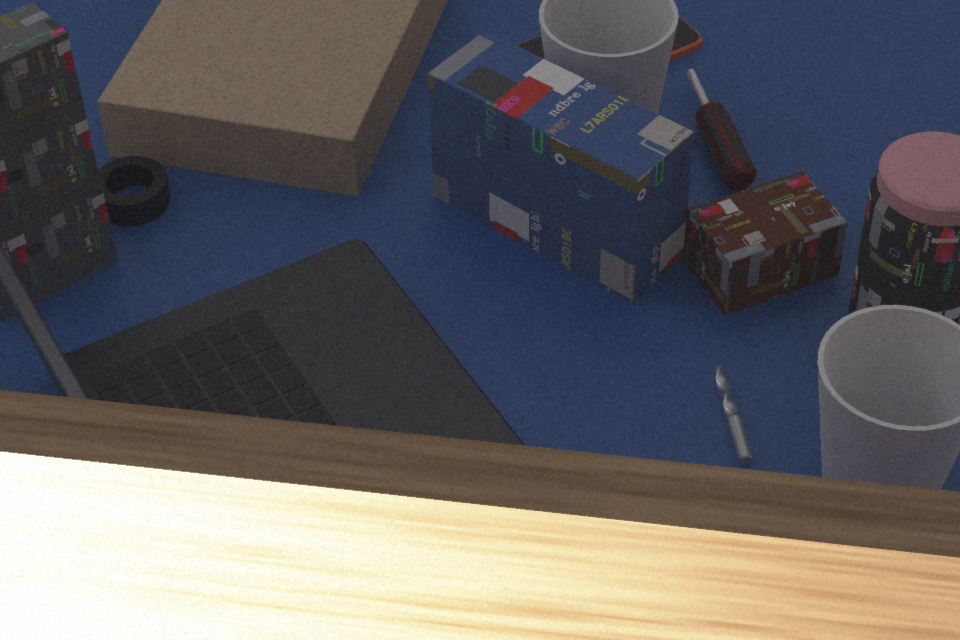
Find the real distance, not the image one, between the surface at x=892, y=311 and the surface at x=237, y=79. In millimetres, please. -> approx. 483 mm
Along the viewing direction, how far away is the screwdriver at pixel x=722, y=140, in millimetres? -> approx. 1237 mm
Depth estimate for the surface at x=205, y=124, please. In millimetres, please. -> approx. 1225 mm
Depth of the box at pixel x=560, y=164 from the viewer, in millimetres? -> approx. 1126 mm
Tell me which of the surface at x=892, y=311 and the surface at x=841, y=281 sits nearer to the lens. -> the surface at x=892, y=311
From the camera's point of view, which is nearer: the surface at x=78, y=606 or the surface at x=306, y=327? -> the surface at x=78, y=606
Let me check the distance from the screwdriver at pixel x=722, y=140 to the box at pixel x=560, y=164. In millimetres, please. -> approx. 161 mm
